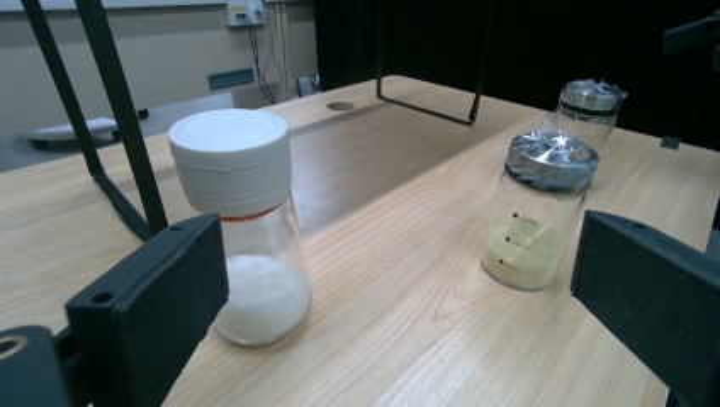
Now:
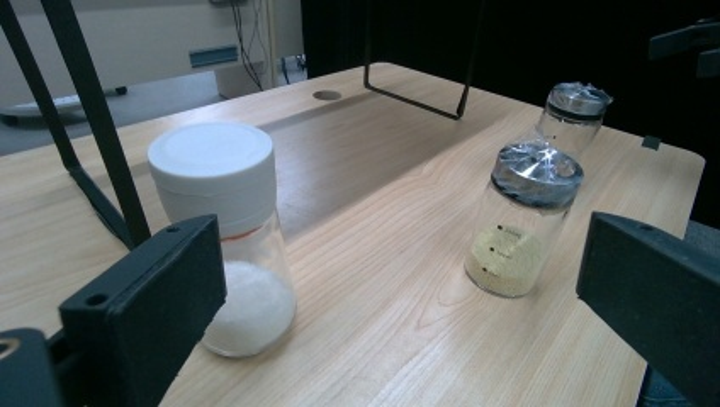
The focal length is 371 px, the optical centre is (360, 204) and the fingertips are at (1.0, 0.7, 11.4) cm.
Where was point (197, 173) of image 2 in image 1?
[215, 148]
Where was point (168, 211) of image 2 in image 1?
[187, 188]
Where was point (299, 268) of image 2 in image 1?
[315, 263]
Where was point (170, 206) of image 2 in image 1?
[188, 181]
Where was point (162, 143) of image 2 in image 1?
[182, 124]
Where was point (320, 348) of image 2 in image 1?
[335, 338]
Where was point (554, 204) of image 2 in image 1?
[570, 188]
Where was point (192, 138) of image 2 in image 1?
[212, 120]
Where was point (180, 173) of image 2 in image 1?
[199, 148]
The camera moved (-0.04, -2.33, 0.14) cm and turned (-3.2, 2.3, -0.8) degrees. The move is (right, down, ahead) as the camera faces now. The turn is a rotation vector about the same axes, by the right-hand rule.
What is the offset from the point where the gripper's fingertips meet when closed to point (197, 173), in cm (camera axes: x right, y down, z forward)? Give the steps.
Same point in image 1: (215, 148)
Lens distortion: small
Corrected for the turn = (215, 148) rotated by (3.2, -2.3, 0.8) degrees = (197, 123)
Shift in y = 123 - 173 = -50 px
Pixels from centre = 123 - 204 = -81 px
Depth = (focal length * move down - pixels from centre * move ahead) / shift = (371 * (-2.33) - (-81) * 0.14) / (-50) = (-864.43 - (-11.34)) / (-50) = -853.09 / (-50) = 17.1 cm
Right of the camera = (x - centre x) * depth / focal length = (197 - 360) * 17.1 / 371 = -7.5 cm
Down from the camera = (y - centre y) * depth / focal length = (173 - 204) * 17.1 / 371 = -1.4 cm
Offset = (right, down, depth) - fingertips = (-7.5, -1.4, 17.1) - (1.0, 0.7, 11.4) = (-8.5, -2.1, 5.7) cm
Between the fingers? no
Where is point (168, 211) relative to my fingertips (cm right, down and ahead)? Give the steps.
Same point in image 1: (187, 188)
Lens distortion: small
Corrected for the turn = (187, 188) rotated by (3.2, -2.3, 0.8) degrees = (168, 164)
Shift in y = 164 - 211 = -47 px
Pixels from centre = 164 - 204 = -40 px
Depth = (focal length * move down - pixels from centre * move ahead) / shift = (371 * (-2.33) - (-40) * 0.14) / (-47) = (-864.43 - (-5.6)) / (-47) = -858.83 / (-47) = 18.3 cm
Right of the camera = (x - centre x) * depth / focal length = (168 - 360) * 18.3 / 371 = -9.5 cm
Down from the camera = (y - centre y) * depth / focal length = (211 - 204) * 18.3 / 371 = 0.3 cm
Offset = (right, down, depth) - fingertips = (-9.5, 0.3, 18.3) - (1.0, 0.7, 11.4) = (-10.5, -0.4, 6.9) cm
Between the fingers? no
